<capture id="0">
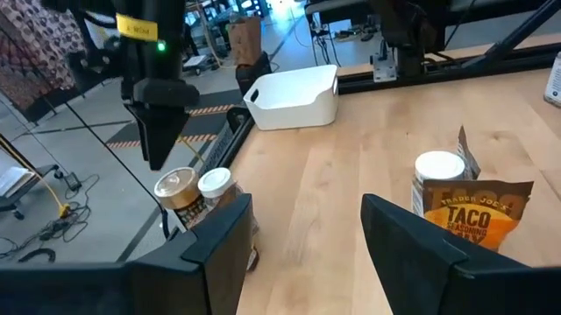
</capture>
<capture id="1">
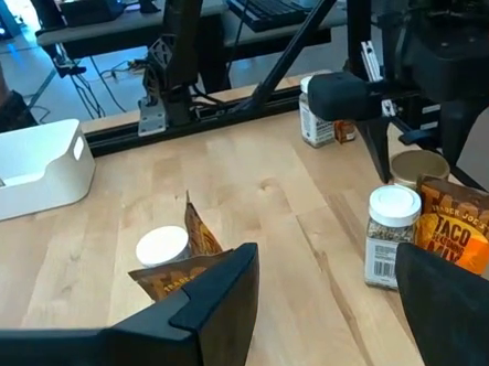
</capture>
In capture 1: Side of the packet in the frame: right.
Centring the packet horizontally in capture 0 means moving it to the left.
